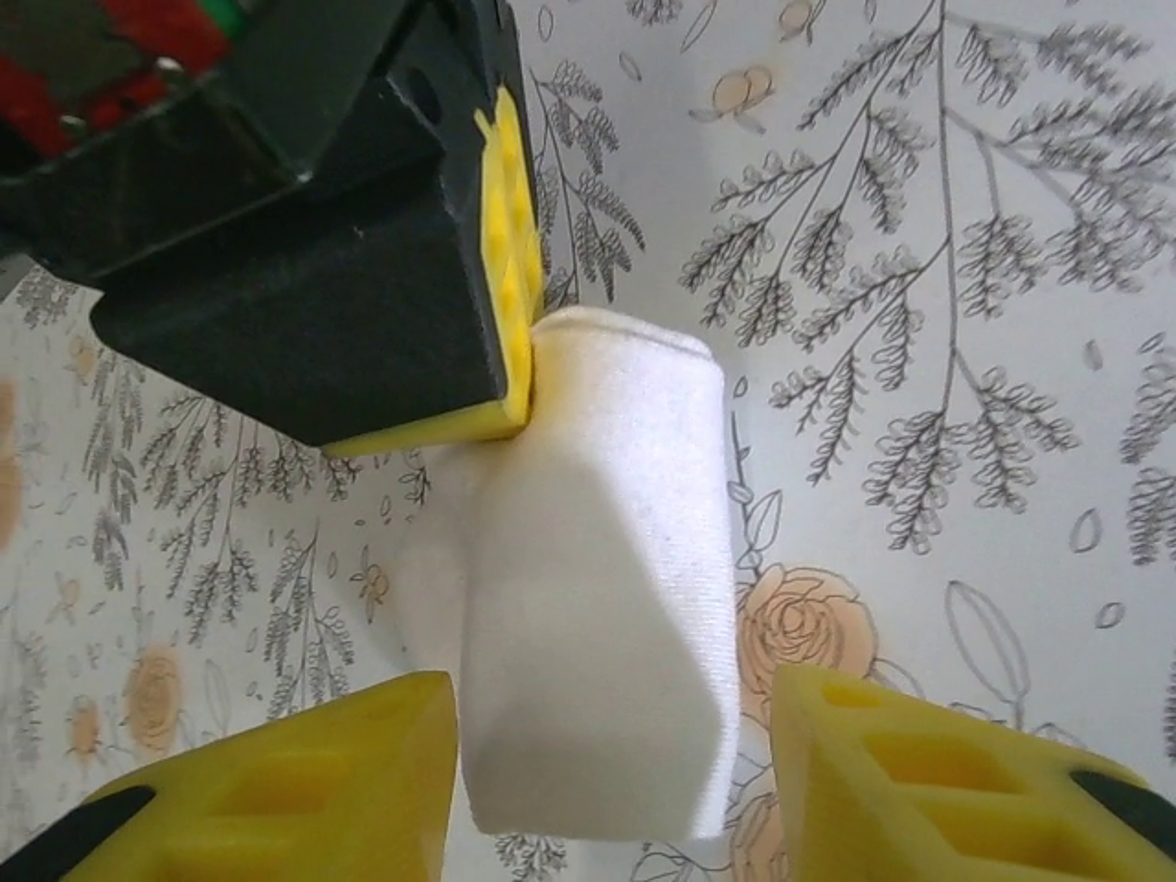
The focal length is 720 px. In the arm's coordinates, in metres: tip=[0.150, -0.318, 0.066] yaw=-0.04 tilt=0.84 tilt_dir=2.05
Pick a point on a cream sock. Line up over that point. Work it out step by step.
Cream sock: at (607, 605)
Going straight down, the gripper lands at: (671, 691)
Error right in the image ≈ -0.008 m
Error up in the image ≈ 0.014 m
Image right, in the arm's axes = (cos(yaw), sin(yaw)) = (cos(-0.04), sin(-0.04)) = (0.999, -0.040)
Image up, in the arm's axes = (-sin(yaw), cos(yaw)) = (0.040, 0.999)
Move = error right * image right + error up * image up = -0.008 * (0.999, -0.040) + 0.014 * (0.040, 0.999) = (-0.007, 0.014) m
New position = tip + move = (0.150, -0.318) + (-0.007, 0.014) = (0.143, -0.304) m
Length of the move = sqrt((-0.007)^2 + 0.014^2) = 0.016 m
Lined up before the move (within 0.02 m)? 0.016 < 0.02, so yes
